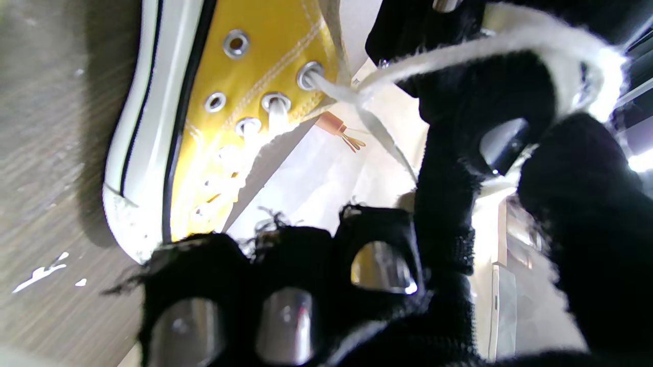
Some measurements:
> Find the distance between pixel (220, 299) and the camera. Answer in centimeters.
It's about 7.8 cm away.
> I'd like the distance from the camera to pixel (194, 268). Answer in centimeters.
Approximately 8.0 cm.
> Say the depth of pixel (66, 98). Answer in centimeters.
Its depth is about 8.7 cm.
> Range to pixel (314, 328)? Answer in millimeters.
The camera is 74 mm from pixel (314, 328).
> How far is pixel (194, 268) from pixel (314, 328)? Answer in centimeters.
Somewhere around 3.8 cm.
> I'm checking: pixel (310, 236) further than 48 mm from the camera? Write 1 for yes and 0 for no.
1
